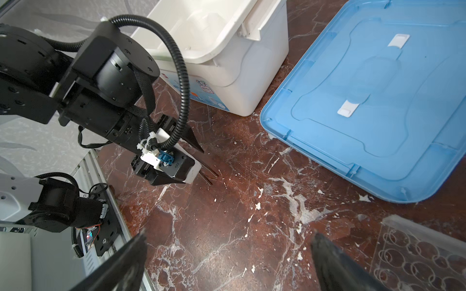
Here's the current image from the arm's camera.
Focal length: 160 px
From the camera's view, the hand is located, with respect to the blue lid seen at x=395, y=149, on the left.
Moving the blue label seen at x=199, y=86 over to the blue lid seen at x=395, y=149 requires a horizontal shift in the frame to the right.
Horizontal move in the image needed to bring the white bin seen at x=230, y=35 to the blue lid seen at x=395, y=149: right.
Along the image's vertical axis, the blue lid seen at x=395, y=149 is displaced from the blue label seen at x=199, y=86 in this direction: down.
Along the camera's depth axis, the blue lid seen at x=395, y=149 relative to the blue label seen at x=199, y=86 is closer.
